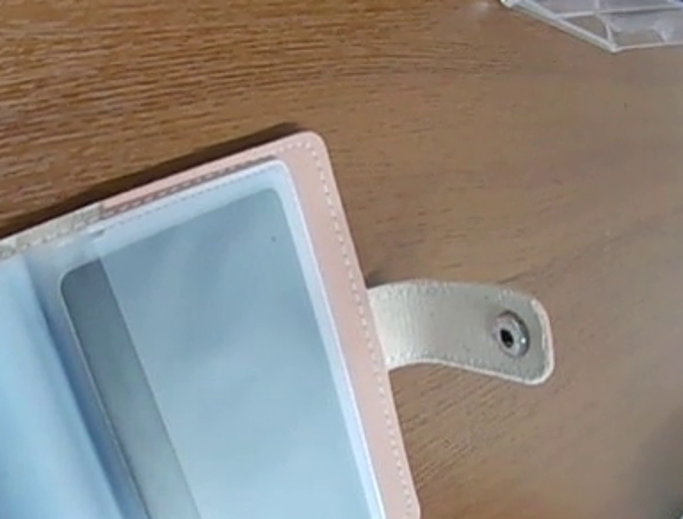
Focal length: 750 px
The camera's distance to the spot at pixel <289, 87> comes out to 6.7 inches.
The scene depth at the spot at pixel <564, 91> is 10.3 inches.
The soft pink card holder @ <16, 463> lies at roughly 4.5 inches from the camera.
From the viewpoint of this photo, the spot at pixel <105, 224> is 5.2 inches away.
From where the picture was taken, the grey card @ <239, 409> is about 5.9 inches away.
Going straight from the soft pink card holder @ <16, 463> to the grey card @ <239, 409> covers 1.9 inches.
